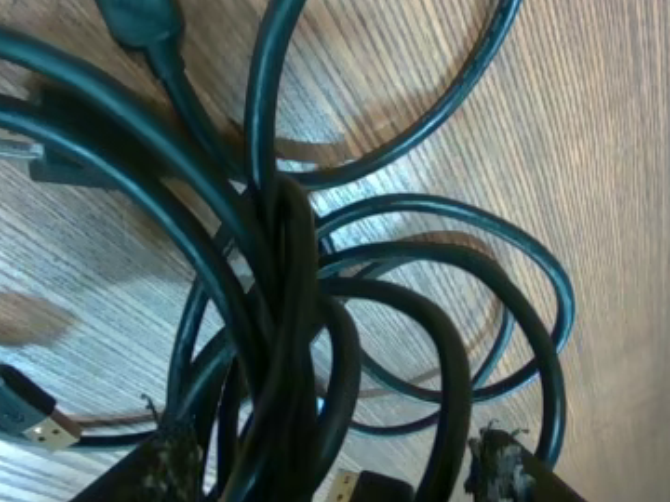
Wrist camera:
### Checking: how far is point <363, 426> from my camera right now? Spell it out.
Two hundred ninety-one millimetres.

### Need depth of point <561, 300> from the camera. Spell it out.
Two hundred seventy-two millimetres.

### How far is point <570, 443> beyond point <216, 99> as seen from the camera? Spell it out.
Two hundred eighty-five millimetres.

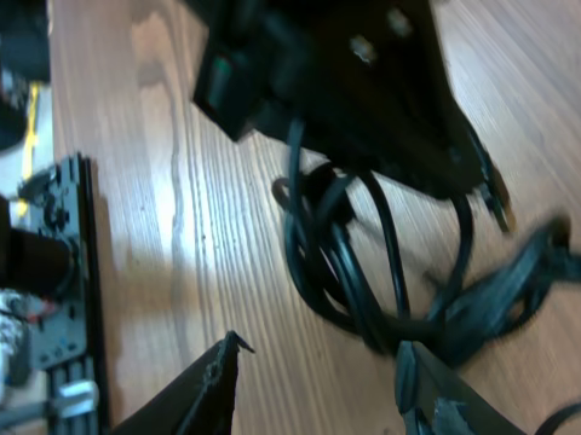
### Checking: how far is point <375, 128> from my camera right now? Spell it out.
One hundred twenty millimetres.

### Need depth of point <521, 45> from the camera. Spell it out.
Three hundred fifty-three millimetres.

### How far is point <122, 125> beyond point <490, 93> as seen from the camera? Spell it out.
One hundred sixty-four millimetres.

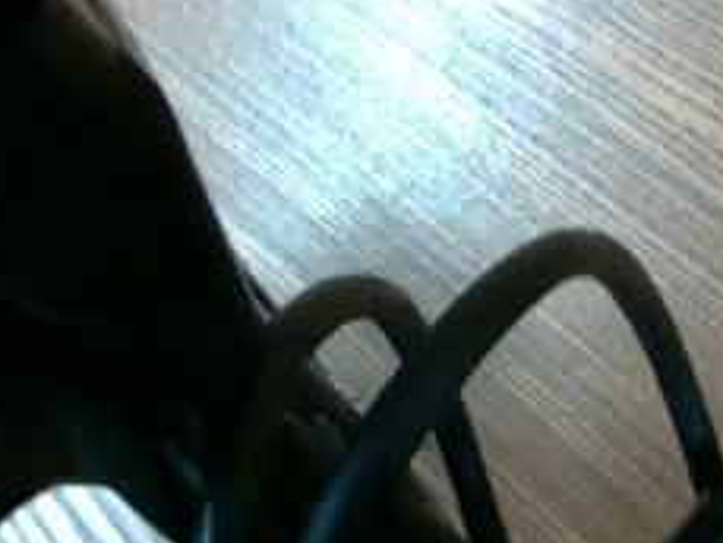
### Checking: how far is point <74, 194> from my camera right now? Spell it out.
Eighty-eight millimetres.

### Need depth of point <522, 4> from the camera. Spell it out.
Two hundred sixty-nine millimetres.

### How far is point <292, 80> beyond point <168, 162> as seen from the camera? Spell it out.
One hundred ninety-six millimetres.

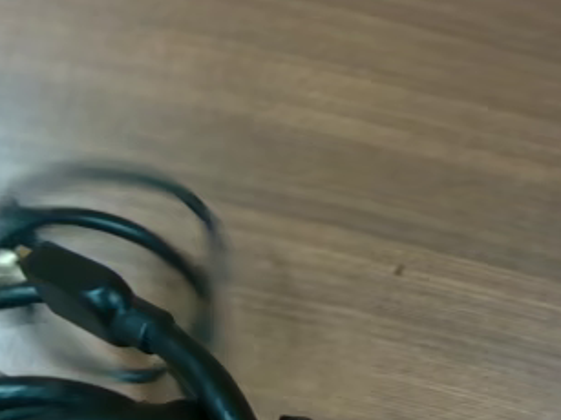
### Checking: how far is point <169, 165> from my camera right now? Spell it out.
Three hundred nineteen millimetres.

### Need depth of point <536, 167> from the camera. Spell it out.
Three hundred thirty-nine millimetres.

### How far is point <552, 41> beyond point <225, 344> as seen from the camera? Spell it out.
Seventy-two millimetres.

